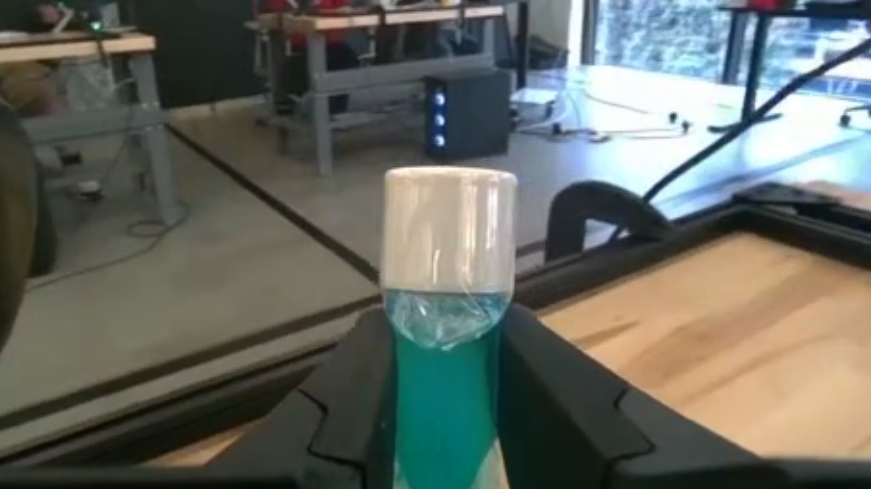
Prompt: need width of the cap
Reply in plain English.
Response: It measures about 20 millimetres.

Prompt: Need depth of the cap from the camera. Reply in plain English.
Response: Looks like 92 millimetres.

